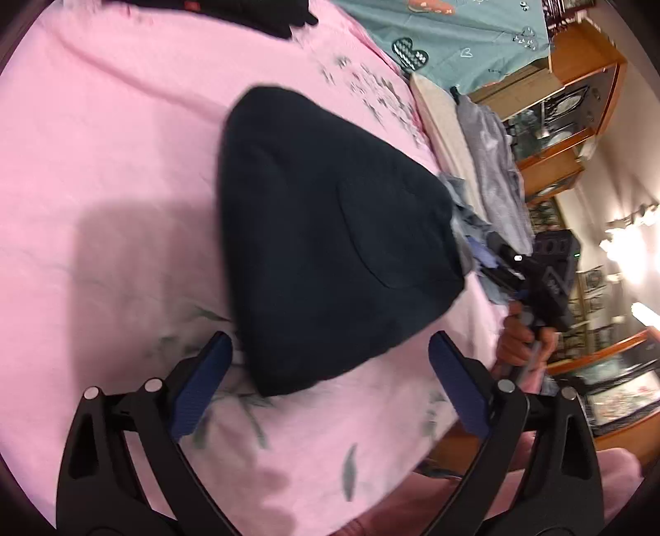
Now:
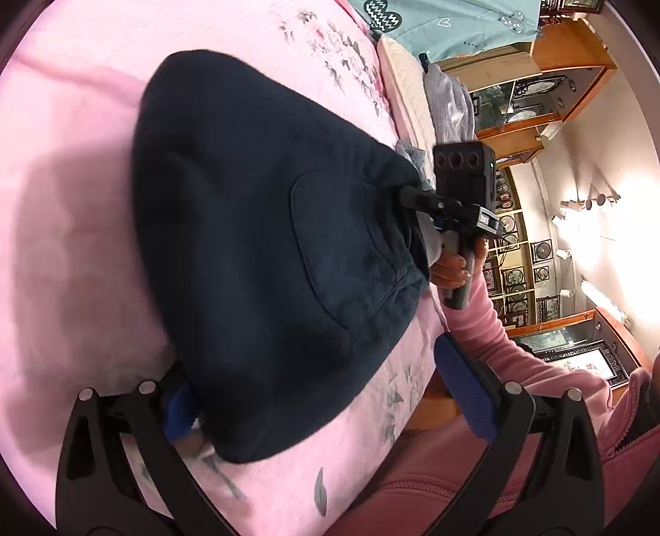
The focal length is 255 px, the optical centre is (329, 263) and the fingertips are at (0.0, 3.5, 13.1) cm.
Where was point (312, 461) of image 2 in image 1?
[345, 432]
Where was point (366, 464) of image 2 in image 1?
[403, 455]
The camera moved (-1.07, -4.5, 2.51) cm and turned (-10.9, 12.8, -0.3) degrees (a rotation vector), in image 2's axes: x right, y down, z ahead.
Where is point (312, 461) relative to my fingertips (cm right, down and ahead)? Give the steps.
Match in image 1: (345, 432)
Lens distortion: too large to triangulate
Estimated depth: about 12.0 cm
Right of the camera: about -1.0 cm
Down from the camera: about 12.1 cm
Offset = (right, down, depth) - fingertips = (-1.0, 12.1, 12.0) - (0.0, 3.5, 13.1) = (-1.0, 8.6, -1.1) cm
Is that point where the fingertips would close? no
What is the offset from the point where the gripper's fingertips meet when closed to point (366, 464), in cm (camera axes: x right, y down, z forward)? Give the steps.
Match in image 1: (403, 455)
Lens distortion: too large to triangulate
Estimated depth: about 15.5 cm
Right of the camera: about 3.0 cm
Down from the camera: about 16.1 cm
Offset = (right, down, depth) - fingertips = (3.0, 16.1, 15.5) - (0.0, 3.5, 13.1) = (3.0, 12.6, 2.4) cm
Is that point where the fingertips would close? no
